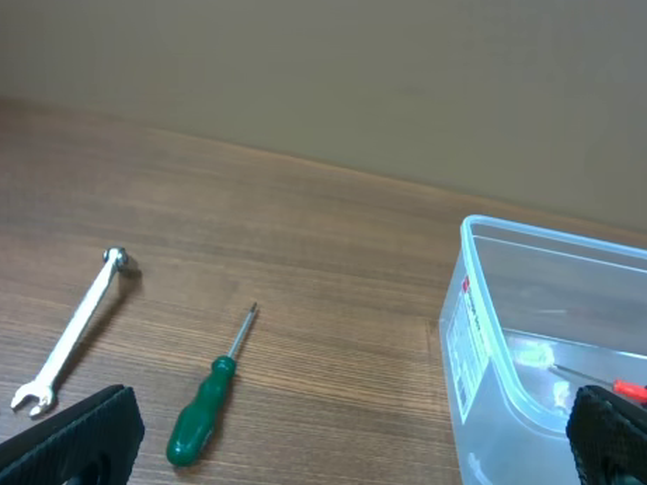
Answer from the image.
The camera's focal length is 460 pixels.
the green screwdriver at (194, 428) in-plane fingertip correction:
left: 8.8 cm, then down: 12.3 cm
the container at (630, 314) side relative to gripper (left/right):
right
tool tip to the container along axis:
24.4 cm
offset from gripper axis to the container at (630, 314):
right: 22.7 cm, then down: 14.5 cm
